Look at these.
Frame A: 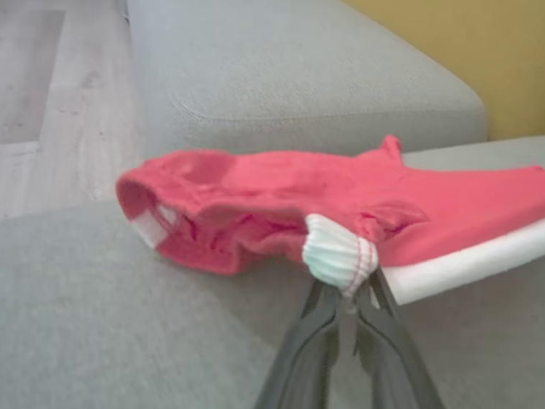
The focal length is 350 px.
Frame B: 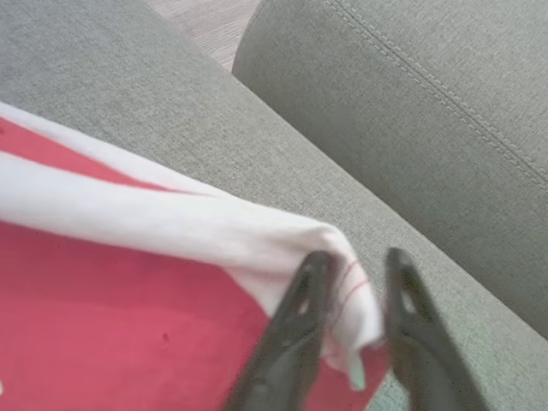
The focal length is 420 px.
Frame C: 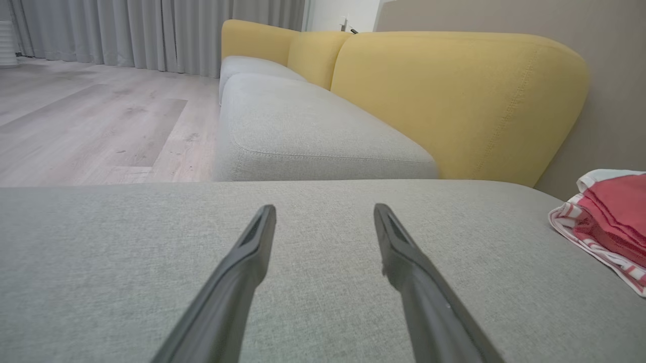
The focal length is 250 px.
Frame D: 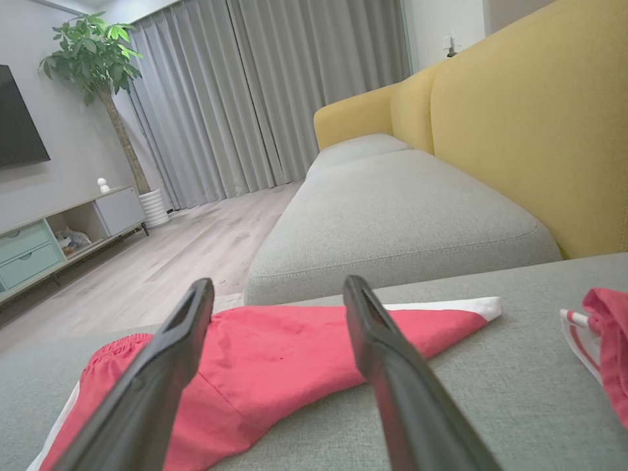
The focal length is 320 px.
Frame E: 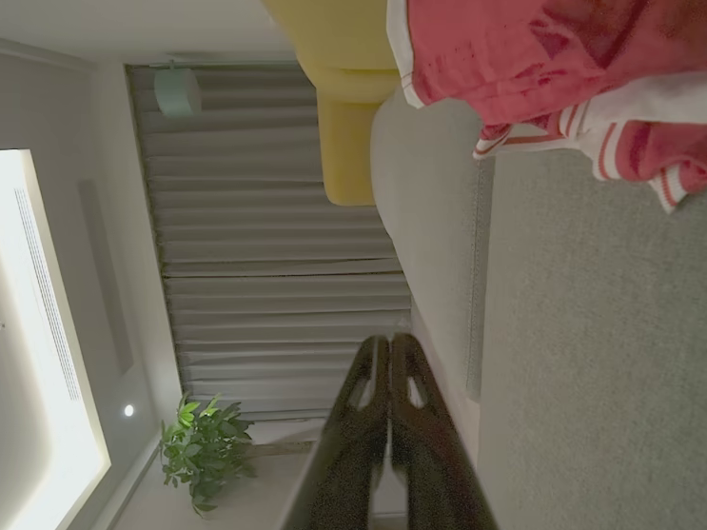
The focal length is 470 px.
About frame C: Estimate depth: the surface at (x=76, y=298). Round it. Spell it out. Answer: thirteen centimetres
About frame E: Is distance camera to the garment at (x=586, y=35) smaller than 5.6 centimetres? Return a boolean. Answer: false
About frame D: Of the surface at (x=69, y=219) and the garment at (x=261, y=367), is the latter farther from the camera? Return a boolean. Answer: false
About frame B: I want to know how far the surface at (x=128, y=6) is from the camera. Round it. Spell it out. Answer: twenty-four centimetres
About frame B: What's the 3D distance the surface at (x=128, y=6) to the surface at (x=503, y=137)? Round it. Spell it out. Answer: twenty-five centimetres
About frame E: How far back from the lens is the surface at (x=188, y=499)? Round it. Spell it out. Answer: three hundred thirty-eight centimetres
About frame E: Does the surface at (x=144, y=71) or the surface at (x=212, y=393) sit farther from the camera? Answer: the surface at (x=212, y=393)
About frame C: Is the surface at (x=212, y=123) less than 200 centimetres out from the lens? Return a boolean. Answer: true
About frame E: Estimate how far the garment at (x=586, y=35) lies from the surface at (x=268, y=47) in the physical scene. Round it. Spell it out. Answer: three hundred ten centimetres
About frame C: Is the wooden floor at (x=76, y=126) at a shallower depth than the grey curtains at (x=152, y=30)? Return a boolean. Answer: true
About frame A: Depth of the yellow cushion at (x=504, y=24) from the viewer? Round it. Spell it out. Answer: sixty-one centimetres
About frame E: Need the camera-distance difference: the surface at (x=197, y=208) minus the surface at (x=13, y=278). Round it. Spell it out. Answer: one hundred four centimetres
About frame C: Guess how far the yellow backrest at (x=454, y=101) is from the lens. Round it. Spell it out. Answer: sixty-nine centimetres
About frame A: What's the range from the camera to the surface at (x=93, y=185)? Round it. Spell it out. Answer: eighty-eight centimetres
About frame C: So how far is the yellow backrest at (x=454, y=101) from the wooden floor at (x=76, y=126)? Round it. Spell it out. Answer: one hundred sixty-six centimetres
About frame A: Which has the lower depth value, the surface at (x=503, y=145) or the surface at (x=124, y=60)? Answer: the surface at (x=503, y=145)
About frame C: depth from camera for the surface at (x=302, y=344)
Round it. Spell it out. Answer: thirteen centimetres
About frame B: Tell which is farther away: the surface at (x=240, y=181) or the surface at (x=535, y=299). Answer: the surface at (x=535, y=299)
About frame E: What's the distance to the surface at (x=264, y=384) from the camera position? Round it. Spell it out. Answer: four hundred seventeen centimetres
